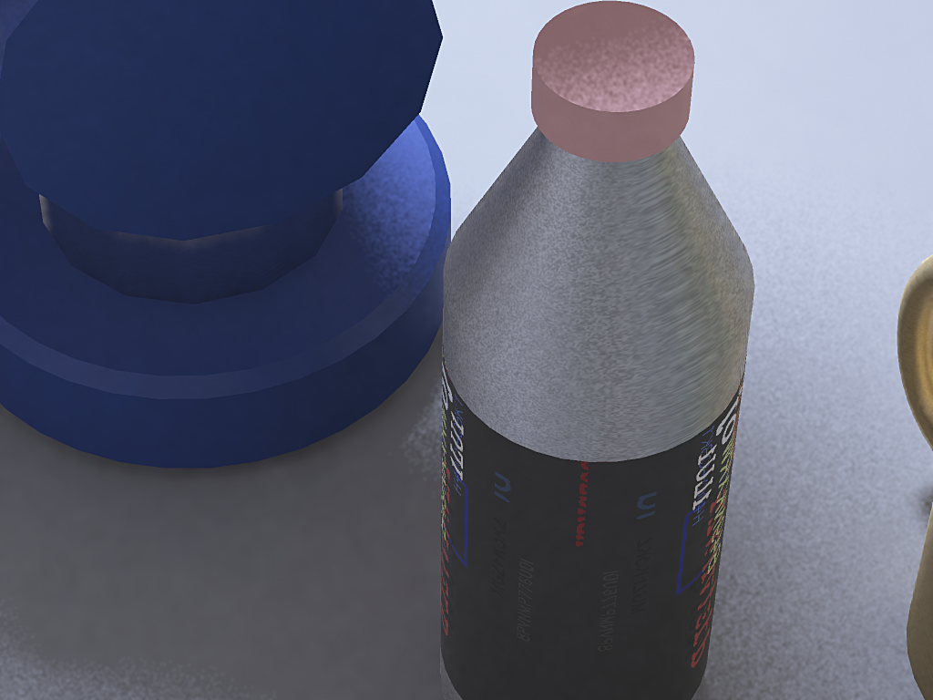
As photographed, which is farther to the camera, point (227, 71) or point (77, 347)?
point (77, 347)

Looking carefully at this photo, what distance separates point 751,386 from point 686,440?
0.559 feet

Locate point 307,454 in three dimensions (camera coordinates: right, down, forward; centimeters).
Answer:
(-4.0, 2.6, 72.7)

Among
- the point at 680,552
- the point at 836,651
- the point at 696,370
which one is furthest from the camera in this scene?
the point at 836,651

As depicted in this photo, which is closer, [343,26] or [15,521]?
[343,26]

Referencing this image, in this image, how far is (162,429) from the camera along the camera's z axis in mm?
707

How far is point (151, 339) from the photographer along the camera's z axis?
2.315 feet

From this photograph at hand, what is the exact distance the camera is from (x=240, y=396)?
0.700 m

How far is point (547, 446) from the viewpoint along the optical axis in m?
0.571

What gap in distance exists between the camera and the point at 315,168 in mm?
665

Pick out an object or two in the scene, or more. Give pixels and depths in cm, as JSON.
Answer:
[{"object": "bottle", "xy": [591, 384], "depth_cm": 55.6}]

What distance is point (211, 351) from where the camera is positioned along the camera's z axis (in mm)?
703

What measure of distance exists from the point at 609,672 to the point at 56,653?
142 mm

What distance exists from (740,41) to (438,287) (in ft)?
0.477

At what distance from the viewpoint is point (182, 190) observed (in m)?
0.659

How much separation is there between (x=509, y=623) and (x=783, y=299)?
0.176 m

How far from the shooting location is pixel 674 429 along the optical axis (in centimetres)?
57.1

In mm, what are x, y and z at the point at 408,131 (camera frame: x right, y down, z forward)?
(-15, -57, 754)
